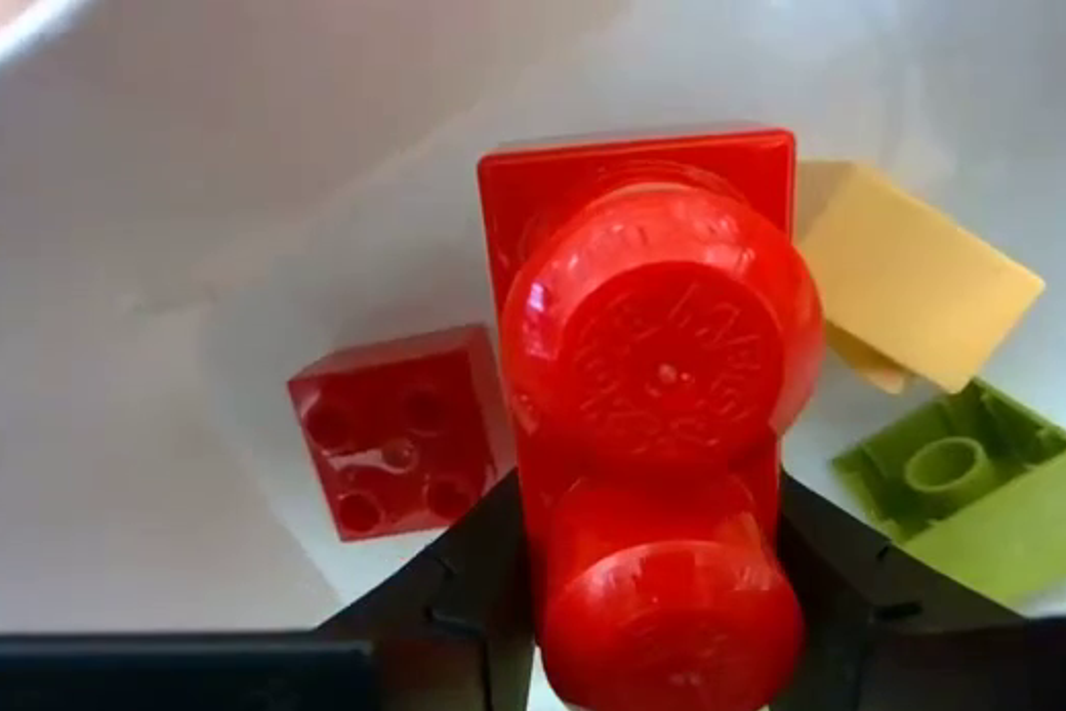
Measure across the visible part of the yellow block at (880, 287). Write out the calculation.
Actual size ~ 2.3 cm
Endpoints: (838, 353), (931, 210)
Size in pixels = sqrt((931 - 838)**2 + (353 - 210)**2) = 171 px
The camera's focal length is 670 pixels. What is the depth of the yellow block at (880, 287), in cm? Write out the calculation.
Distance from the camera = focal length * actual size / size in pixels = 670 * 2.3 / 171 = 9.0 cm
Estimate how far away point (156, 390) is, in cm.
13.5
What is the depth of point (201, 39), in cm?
11.8
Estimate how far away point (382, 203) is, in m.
0.121
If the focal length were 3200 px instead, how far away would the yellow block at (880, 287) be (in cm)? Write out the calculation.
Distance from the camera = focal length * actual size / size in pixels = 3200 * 2.3 / 171 = 43.0 cm
